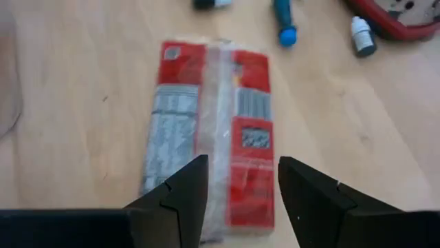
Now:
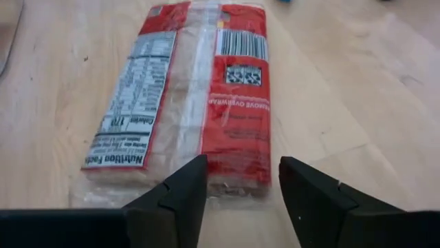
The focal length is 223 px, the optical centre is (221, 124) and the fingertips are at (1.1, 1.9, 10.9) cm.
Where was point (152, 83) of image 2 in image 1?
[182, 142]
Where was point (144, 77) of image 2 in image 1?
[174, 136]
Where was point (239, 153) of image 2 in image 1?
[253, 208]
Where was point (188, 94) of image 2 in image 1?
[214, 156]
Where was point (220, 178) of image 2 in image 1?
[240, 227]
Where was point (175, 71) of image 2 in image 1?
[201, 132]
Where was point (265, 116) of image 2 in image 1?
[271, 177]
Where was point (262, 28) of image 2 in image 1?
[267, 83]
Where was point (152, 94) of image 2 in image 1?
[184, 155]
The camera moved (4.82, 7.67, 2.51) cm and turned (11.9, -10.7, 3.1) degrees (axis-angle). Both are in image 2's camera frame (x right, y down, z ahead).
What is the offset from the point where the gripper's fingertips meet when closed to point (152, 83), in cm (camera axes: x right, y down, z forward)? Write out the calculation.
In image 1: (182, 142)
Lens distortion: small
Without the rotation = (182, 142) rotated by (-11.9, 10.7, -3.1) degrees = (226, 191)
Parallax in y = 191 − 83 = 108 px
Pixels from centre = 191 − 124 = 67 px
Depth = (focal length × move down − pixels from centre × move ahead) ÷ parallax = (223 × 7.67 − 67 × 2.51) ÷ 108 = (1710.41 − 168.17) ÷ 108 = 1542.24 ÷ 108 = 14.3 cm
Right of the camera = (x − centre x) × depth ÷ focal length = (152 − 221) × 14.3 ÷ 223 = -4.4 cm
Down from the camera = (y − centre y) × depth ÷ focal length = (83 − 124) × 14.3 ÷ 223 = -2.6 cm
From the fingertips = (right, down, depth) − fingertips = (-4.4, -2.6, 14.3) − (1.1, 1.9, 10.9) = (-5.5, -4.5, 3.4) cm
Between the fingers? no
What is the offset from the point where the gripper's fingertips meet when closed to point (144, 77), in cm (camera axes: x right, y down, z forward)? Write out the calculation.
In image 1: (174, 136)
Lens distortion: small
Without the rotation = (174, 136) rotated by (-11.9, 10.7, -3.1) degrees = (218, 184)
Parallax in y = 184 − 77 = 107 px
Pixels from centre = 184 − 124 = 60 px
Depth = (focal length × move down − pixels from centre × move ahead) ÷ parallax = (223 × 7.67 − 60 × 2.51) ÷ 107 = (1710.41 − 150.6) ÷ 107 = 1559.81 ÷ 107 = 14.6 cm
Right of the camera = (x − centre x) × depth ÷ focal length = (144 − 221) × 14.6 ÷ 223 = -5.0 cm
Down from the camera = (y − centre y) × depth ÷ focal length = (77 − 124) × 14.6 ÷ 223 = -3.1 cm
From the fingertips = (right, down, depth) − fingertips = (-5.0, -3.1, 14.6) − (1.1, 1.9, 10.9) = (-6.1, -5.0, 3.7) cm
Between the fingers? no
